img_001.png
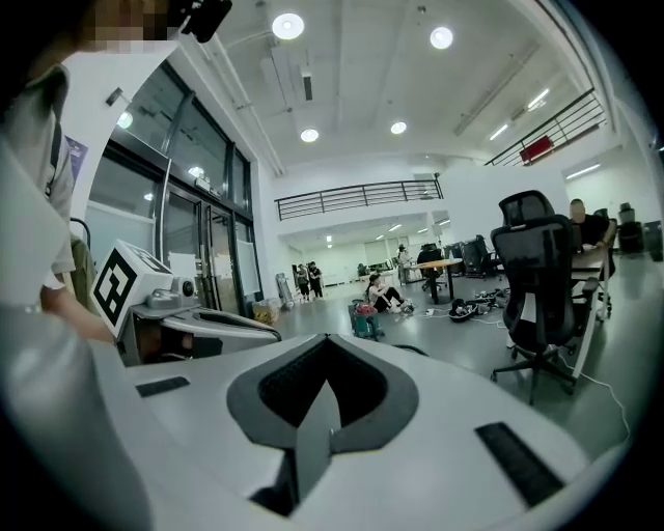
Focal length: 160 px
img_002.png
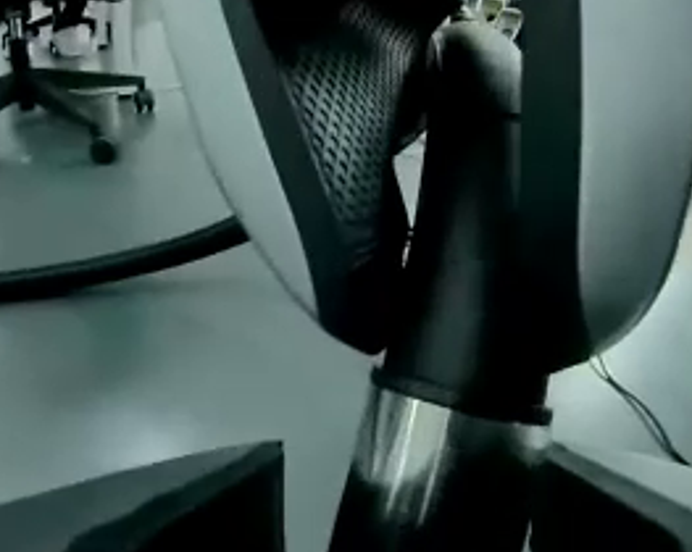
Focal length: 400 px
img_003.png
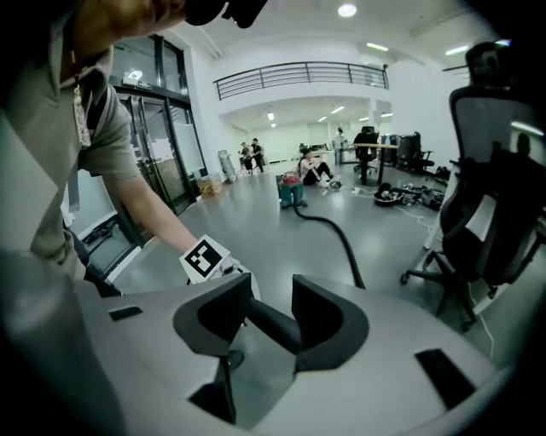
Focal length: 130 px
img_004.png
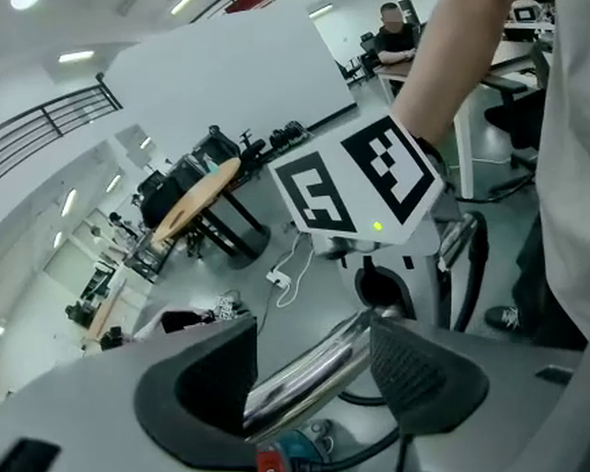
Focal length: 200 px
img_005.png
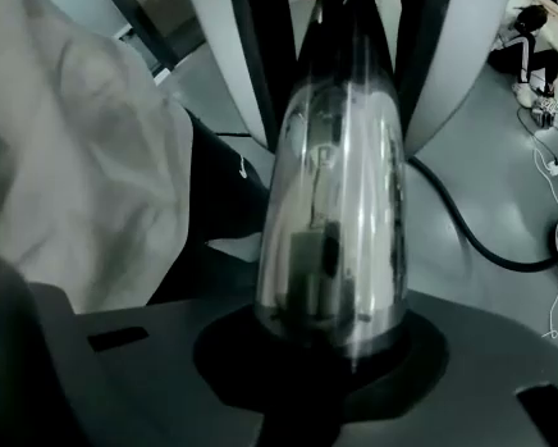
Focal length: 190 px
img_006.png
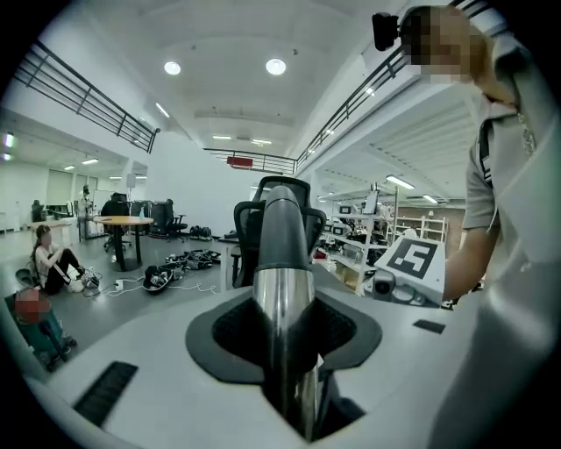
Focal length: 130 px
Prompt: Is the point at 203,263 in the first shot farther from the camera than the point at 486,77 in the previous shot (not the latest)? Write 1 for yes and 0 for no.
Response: 1

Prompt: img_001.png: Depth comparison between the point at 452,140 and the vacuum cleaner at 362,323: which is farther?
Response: the point at 452,140

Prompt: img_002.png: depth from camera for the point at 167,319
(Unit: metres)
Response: about 0.55 m

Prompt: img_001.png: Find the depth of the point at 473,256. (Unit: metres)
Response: about 3.39 m

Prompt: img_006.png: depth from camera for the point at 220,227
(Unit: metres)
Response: about 4.10 m

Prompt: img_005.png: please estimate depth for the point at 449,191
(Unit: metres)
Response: about 0.72 m

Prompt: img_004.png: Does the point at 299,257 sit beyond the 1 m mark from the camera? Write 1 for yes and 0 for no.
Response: 1

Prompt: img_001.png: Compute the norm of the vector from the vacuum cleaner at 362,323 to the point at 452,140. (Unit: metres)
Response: about 8.69 m

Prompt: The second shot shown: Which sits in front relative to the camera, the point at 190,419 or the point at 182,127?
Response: the point at 190,419

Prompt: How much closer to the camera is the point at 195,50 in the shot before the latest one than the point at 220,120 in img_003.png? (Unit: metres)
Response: 2.08 m

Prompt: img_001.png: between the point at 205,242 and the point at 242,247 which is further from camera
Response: the point at 242,247

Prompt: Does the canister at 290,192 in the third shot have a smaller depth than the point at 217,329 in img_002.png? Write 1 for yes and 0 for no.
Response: 0

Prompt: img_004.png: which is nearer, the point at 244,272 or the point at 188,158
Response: the point at 244,272

